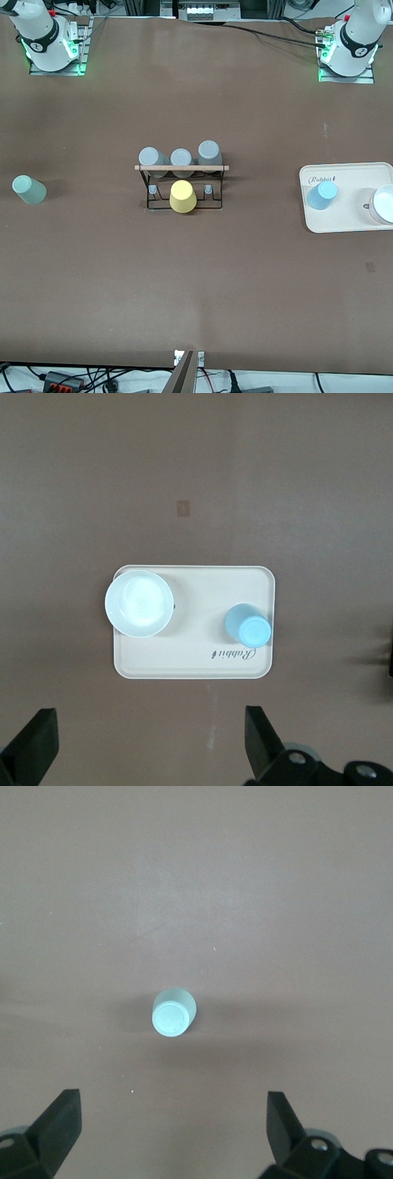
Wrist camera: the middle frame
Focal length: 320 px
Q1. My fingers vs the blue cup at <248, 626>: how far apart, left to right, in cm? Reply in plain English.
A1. The TCP must translate sideways to align with the blue cup at <248, 626>, by 13.5 cm right.

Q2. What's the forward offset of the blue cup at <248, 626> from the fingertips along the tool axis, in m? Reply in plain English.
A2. The forward offset of the blue cup at <248, 626> from the gripper's fingertips along the tool axis is 0.361 m.

